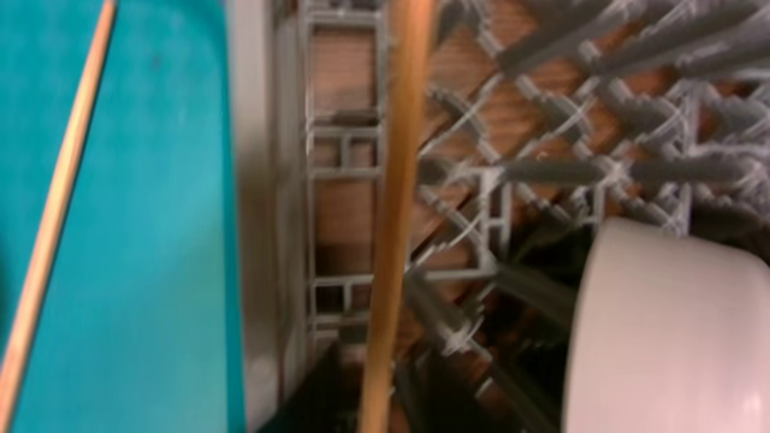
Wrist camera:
**How far should I advance the hand so its fingertips are level with the pale bowl located at (x=668, y=325)?**
2.0 cm or so.

**Relative to my fingertips, how far to the side is the pale bowl located at (x=668, y=325)?**
Looks like 8.5 cm right.

